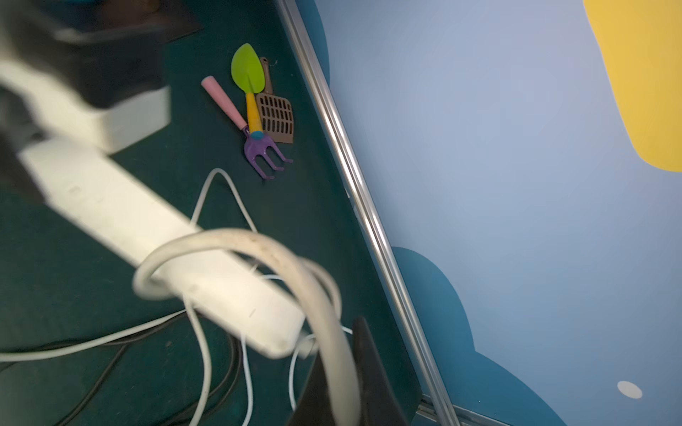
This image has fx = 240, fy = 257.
[request] What's the as-the-crow-flies distance from the purple toy rake @ column 264, row 151 to the strip @ column 147, row 228? (in meters) Roughly is fine. Return JSON.
[reply] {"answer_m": 0.36}
[request] Please report the distance between the lens and pixel column 89, row 117. (in meters) Roughly is fine. Return JSON.
[reply] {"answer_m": 0.09}
[request] Quick check: how far is the green shovel @ column 248, row 73 from the brown scoop @ column 276, row 117? (in meters) Roughly is fine. Return JSON.
[reply] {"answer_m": 0.11}
[request] The brown scoop @ column 276, row 117 — depth? (in meters) Roughly is fine. Return JSON.
[reply] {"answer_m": 0.53}
